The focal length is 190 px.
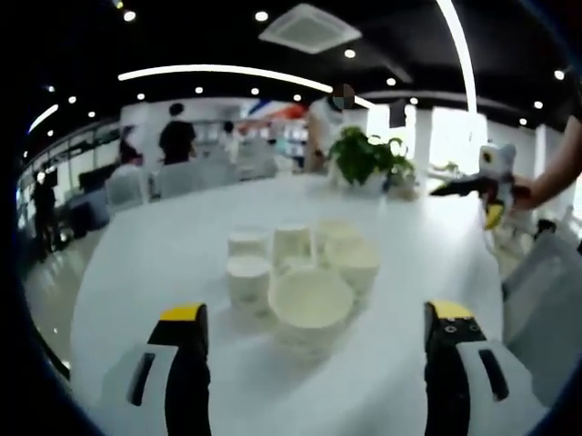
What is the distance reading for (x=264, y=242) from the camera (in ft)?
0.885

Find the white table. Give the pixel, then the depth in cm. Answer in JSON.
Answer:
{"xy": [154, 263], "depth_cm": 31.1}

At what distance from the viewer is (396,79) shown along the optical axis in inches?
125.65

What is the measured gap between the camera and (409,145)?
4.521m

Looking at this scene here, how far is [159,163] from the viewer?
98.97 inches

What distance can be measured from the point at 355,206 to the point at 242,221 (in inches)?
15.69

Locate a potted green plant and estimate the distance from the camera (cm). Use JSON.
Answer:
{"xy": [369, 157], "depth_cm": 74.8}

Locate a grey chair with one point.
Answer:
(546, 299)

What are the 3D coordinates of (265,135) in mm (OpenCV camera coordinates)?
(-1274, -2473, 4993)

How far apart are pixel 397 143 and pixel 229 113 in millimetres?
4940

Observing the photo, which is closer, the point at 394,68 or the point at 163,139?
the point at 163,139

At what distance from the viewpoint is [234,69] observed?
2467 millimetres

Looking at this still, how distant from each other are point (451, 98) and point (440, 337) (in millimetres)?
5148

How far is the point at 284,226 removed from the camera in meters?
0.300

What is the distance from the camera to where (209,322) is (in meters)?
0.212

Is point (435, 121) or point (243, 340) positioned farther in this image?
point (435, 121)

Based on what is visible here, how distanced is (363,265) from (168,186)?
1065 mm

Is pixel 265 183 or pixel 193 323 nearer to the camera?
pixel 193 323

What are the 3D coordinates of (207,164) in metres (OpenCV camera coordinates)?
(-0.590, -0.336, 0.970)

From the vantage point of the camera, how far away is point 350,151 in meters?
0.775
